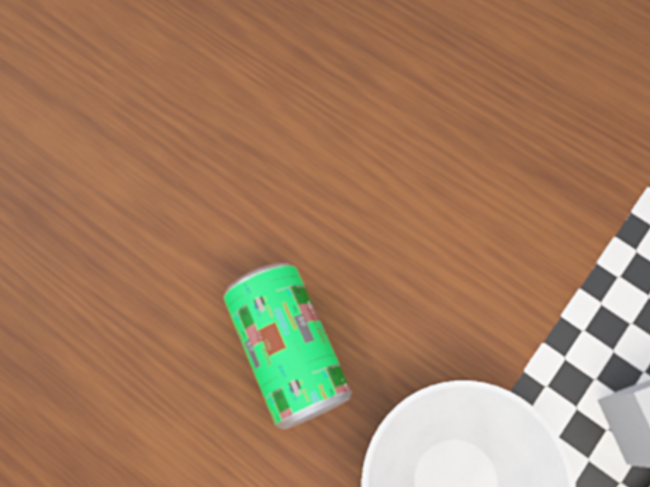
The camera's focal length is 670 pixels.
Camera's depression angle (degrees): 73
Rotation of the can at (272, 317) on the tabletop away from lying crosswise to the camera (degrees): 66
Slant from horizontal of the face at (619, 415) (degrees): 90
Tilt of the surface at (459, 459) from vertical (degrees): 90
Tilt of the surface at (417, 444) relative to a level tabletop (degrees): 58
